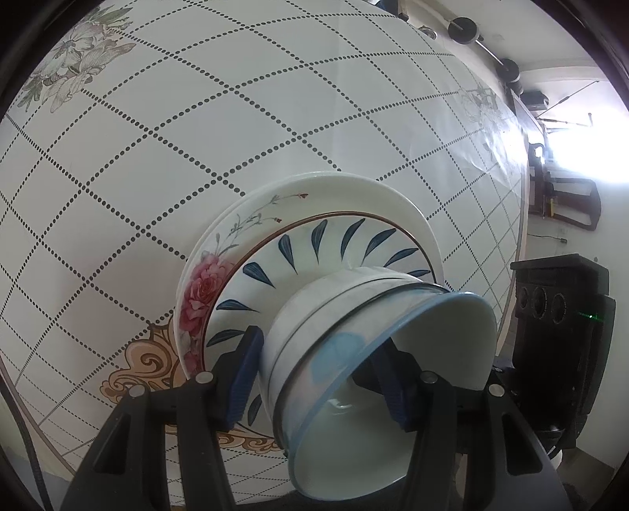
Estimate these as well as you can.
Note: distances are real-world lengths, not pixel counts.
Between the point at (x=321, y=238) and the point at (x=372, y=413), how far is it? 11.8 cm.
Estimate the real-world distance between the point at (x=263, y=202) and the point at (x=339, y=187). 4.2 cm.
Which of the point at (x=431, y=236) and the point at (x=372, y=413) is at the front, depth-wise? The point at (x=372, y=413).
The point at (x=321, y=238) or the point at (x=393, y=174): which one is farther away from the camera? The point at (x=393, y=174).
